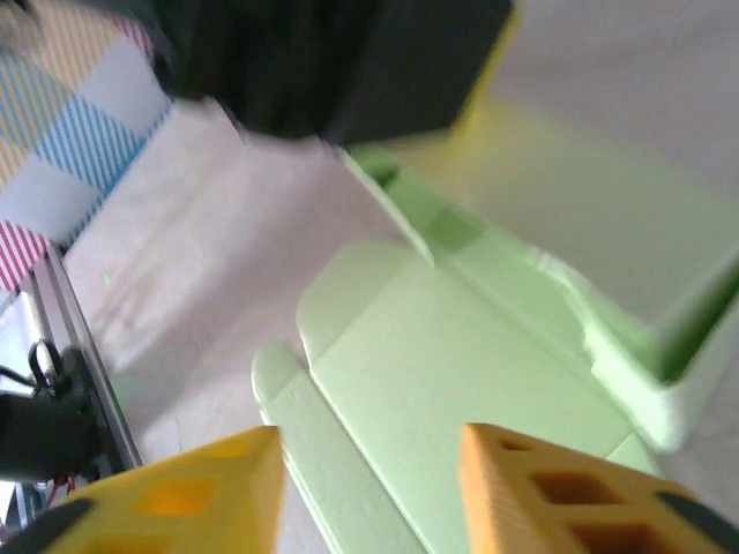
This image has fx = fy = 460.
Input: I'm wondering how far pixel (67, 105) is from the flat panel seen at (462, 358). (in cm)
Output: 54.6 cm
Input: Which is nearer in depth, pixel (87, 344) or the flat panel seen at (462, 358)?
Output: The flat panel seen at (462, 358)
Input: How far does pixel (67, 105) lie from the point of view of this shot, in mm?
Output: 520 mm
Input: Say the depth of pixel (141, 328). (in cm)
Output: 38.9 cm
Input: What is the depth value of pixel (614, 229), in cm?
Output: 10.5 cm
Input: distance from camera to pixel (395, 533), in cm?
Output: 21.0 cm
